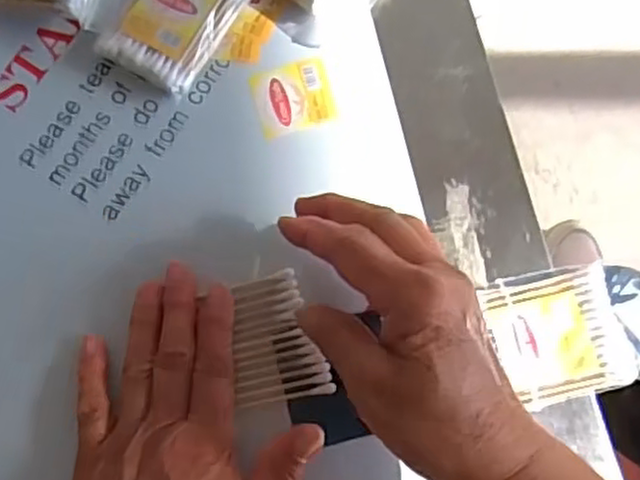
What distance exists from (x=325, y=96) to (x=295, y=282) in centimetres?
10.6

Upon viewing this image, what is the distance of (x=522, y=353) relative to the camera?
0.346 meters

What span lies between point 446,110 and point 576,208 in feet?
1.727

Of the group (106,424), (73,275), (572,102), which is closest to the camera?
(106,424)

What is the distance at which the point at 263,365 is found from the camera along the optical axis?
13.78 inches

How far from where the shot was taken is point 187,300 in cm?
34.6

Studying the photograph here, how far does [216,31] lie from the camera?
38.3 cm

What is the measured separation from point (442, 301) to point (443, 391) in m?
0.034

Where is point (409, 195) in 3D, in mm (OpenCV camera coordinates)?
(47, -23, 374)

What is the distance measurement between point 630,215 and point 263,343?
643mm

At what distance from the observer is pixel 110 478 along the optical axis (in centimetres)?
30.8

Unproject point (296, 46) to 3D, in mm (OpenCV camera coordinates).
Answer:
(-13, -109, 395)

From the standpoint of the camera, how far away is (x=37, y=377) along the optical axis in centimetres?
34.8

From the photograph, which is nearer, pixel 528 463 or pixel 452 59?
pixel 528 463

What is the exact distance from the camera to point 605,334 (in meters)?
0.348

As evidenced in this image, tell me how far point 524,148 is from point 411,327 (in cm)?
66.0

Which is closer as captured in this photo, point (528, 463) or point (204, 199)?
point (528, 463)

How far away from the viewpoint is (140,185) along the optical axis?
37.7cm

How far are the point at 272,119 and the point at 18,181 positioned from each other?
0.143m

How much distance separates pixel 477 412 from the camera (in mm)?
265

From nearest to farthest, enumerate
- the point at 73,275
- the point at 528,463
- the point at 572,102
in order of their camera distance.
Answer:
the point at 528,463 → the point at 73,275 → the point at 572,102

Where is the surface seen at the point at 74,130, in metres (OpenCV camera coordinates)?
(-0.137, -0.061, 0.383)

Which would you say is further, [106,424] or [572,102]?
[572,102]
